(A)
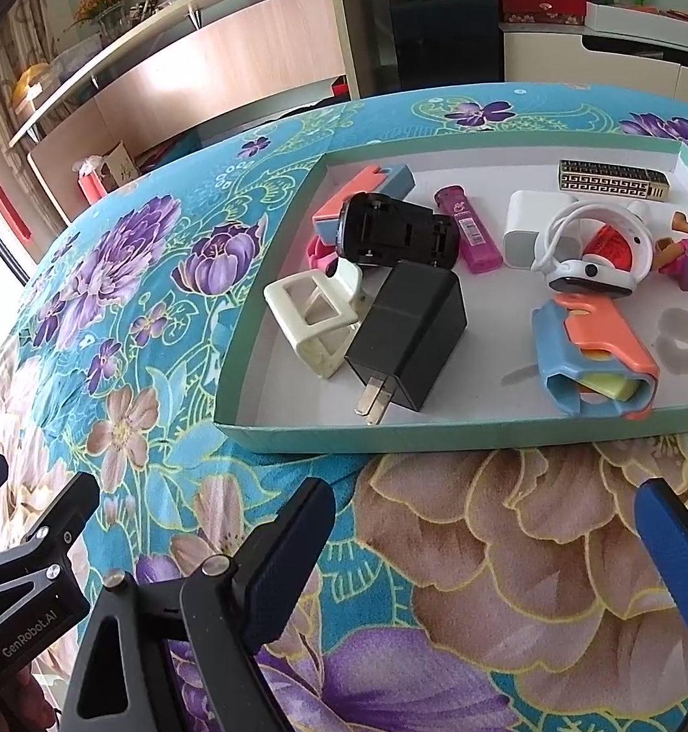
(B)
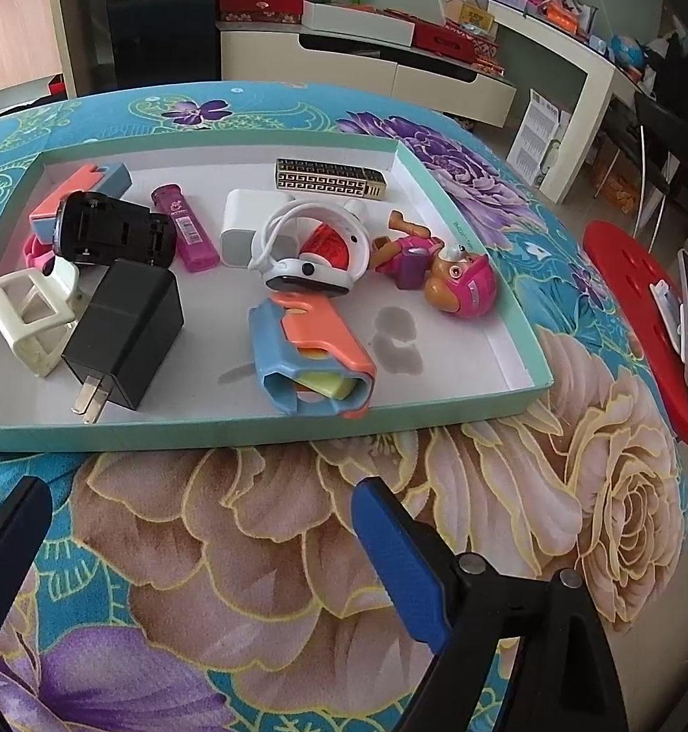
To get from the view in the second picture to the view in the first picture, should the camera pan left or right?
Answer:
left
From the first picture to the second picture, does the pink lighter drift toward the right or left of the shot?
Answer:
left
